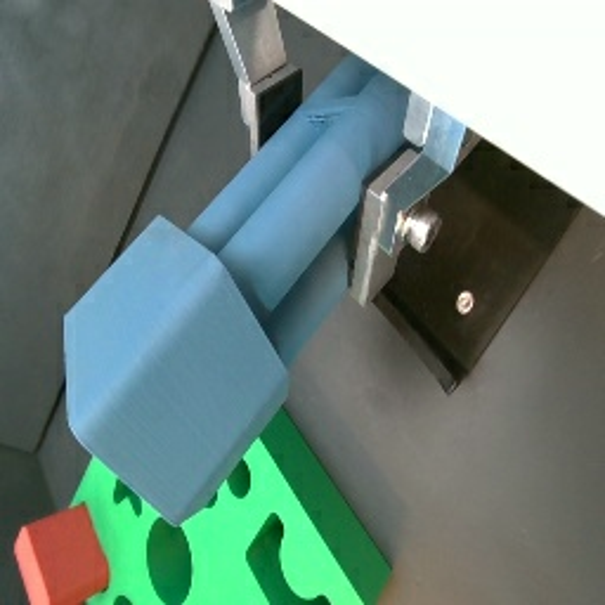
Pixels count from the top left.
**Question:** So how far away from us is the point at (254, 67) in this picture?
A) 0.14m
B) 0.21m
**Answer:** A) 0.14m

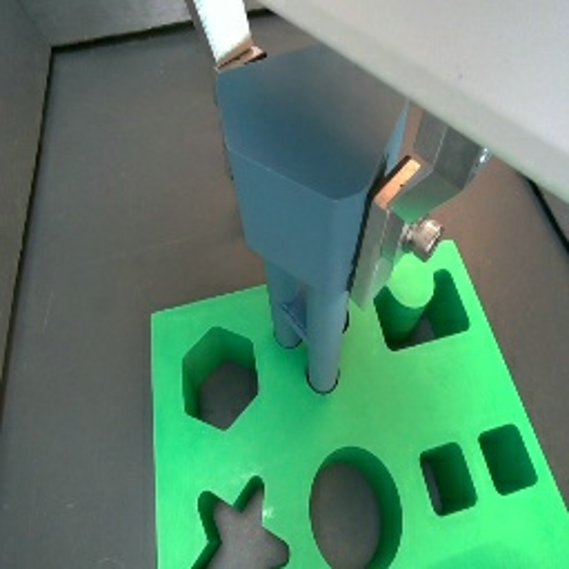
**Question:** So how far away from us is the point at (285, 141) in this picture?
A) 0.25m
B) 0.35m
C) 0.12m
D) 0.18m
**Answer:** C) 0.12m

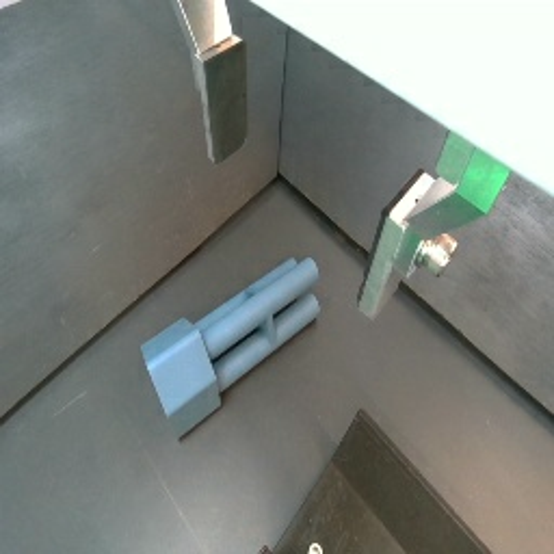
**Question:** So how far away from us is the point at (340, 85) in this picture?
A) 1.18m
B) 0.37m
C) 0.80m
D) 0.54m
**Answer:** B) 0.37m

